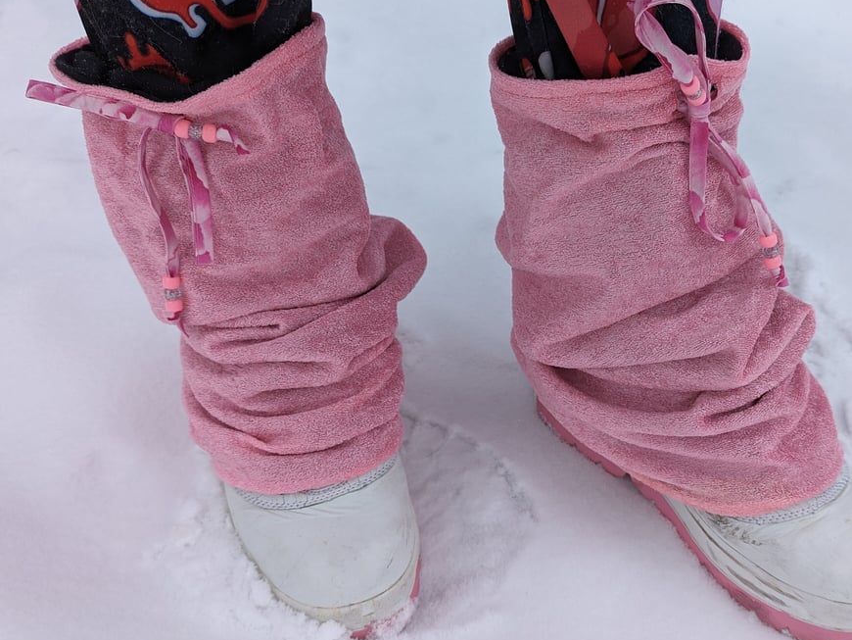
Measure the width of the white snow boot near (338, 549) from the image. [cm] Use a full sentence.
In reality, the white snow boot near (338, 549) is 11.2 centimetres wide.
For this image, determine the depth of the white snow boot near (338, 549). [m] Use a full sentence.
The z-distance from the camera to the white snow boot near (338, 549) is 0.764 metres.
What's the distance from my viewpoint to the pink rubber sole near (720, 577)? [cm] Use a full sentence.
Relative to the camera, the pink rubber sole near (720, 577) sits at a depth of 77.9 centimetres.
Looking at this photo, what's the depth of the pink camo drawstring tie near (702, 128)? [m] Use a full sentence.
Seen from the camera, the pink camo drawstring tie near (702, 128) lies at a depth of 0.675 metres.
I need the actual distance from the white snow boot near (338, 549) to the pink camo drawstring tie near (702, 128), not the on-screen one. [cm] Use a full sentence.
A straight line from the white snow boot near (338, 549) to the pink camo drawstring tie near (702, 128) would be 30.3 centimetres long.
